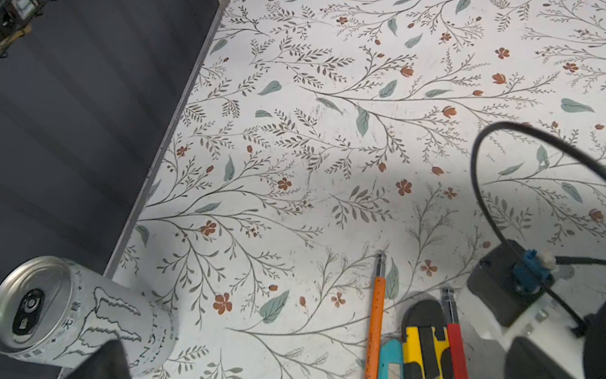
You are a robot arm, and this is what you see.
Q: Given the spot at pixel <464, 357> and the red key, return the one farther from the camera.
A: I'd need a view that shows the red key, and this one doesn't.
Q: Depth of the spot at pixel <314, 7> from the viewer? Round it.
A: Looks like 0.54 m.
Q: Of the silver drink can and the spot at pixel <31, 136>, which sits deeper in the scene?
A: I'd go with the spot at pixel <31, 136>.
